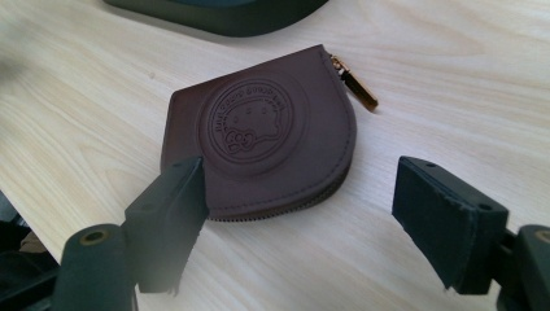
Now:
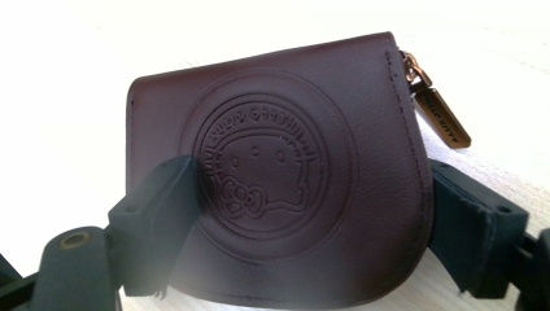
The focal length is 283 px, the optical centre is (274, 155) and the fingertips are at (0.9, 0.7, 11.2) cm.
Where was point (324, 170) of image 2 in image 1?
[290, 113]
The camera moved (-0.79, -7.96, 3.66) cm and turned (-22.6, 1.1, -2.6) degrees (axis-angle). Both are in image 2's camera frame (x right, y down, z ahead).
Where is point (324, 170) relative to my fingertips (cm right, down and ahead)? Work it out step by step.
Same point in image 1: (290, 113)
Lens distortion: small
Without the rotation = (290, 113) rotated by (22.6, -1.1, 2.6) degrees = (292, -14)
Disparity in y = -14 - 170 = -184 px
Pixels from centre = -14 - 155 = -169 px
Depth = (focal length * move down - pixels from centre * move ahead) / disparity = (283 * (-7.96) - (-169) * 3.66) / (-184) = (-2252.68 - (-618.54)) / (-184) = -1634.14 / (-184) = 8.9 cm
Right of the camera = (x - centre x) * depth / focal length = (324 - 274) * 8.9 / 283 = 1.6 cm
Down from the camera = (y - centre y) * depth / focal length = (170 - 155) * 8.9 / 283 = 0.5 cm
Offset = (right, down, depth) - fingertips = (1.6, 0.5, 8.9) - (0.9, 0.7, 11.2) = (0.7, -0.2, -2.3) cm
Between the fingers? yes
